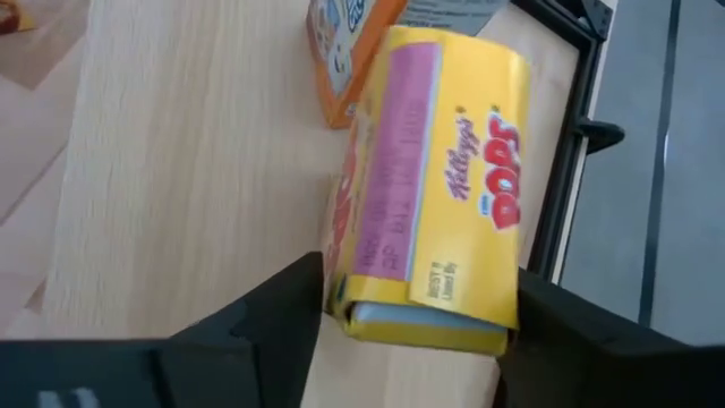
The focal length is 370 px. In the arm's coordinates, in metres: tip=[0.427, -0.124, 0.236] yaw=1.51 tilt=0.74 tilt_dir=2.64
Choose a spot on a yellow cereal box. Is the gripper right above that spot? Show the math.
Yellow cereal box: pixel (421, 265)
Spot straight below the gripper: (401, 268)
Error right in the image ≈ -0.011 m, after correcting for the viewing angle (in raw pixels, the point is right of the landing spot)
Error up in the image ≈ -0.004 m
Image right, in the arm's axes = (cos(yaw), sin(yaw)) = (cos(1.51), sin(1.51)) = (0.061, 0.998)
Image up, in the arm's axes = (-sin(yaw), cos(yaw)) = (-0.998, 0.061)
Move = error right · image right + error up · image up = -0.011 · (0.061, 0.998) + (-0.004) · (-0.998, 0.061) = (0.003, -0.011) m
New position = tip + move = (0.427, -0.124) + (0.003, -0.011) = (0.430, -0.135) m
Distance to move = √(0.003² + (-0.011)²) = 0.011 m
Lined up (within 0.02 m)? 0.011 < 0.02, so yes
